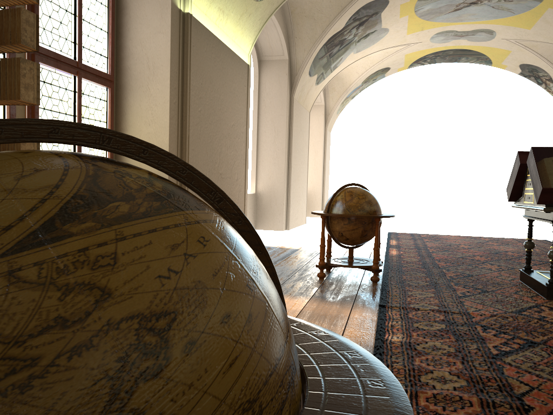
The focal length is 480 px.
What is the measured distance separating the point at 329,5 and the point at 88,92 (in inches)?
352

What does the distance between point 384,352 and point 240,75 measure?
292 inches

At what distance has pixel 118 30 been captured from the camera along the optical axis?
7.20 meters

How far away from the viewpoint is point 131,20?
23.4 ft

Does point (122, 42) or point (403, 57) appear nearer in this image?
point (122, 42)

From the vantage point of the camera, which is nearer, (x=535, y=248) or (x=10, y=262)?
(x=10, y=262)

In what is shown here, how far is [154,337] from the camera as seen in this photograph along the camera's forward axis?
57cm

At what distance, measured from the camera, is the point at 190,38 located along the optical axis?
7.45m

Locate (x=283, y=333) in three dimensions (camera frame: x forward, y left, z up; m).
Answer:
(0.78, -0.01, -0.19)

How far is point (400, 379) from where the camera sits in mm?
3354

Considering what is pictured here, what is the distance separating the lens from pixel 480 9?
16011mm

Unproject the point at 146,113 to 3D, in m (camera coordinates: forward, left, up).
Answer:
(7.17, 1.94, 1.55)

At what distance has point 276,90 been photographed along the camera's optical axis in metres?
14.7

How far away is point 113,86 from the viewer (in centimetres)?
710

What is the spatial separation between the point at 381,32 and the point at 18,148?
15930 mm

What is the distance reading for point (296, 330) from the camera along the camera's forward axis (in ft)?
3.90

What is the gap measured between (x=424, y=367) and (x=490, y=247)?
9.15m

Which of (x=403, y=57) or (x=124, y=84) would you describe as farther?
(x=403, y=57)

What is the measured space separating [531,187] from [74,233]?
23.1 feet

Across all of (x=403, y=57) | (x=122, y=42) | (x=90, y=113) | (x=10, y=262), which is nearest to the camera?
(x=10, y=262)

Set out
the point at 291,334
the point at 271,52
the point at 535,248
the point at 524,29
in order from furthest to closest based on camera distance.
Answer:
the point at 524,29 > the point at 271,52 > the point at 535,248 > the point at 291,334

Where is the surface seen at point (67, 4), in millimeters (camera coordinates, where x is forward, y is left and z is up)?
(6131, 2673, 2726)

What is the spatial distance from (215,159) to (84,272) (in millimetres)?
8276
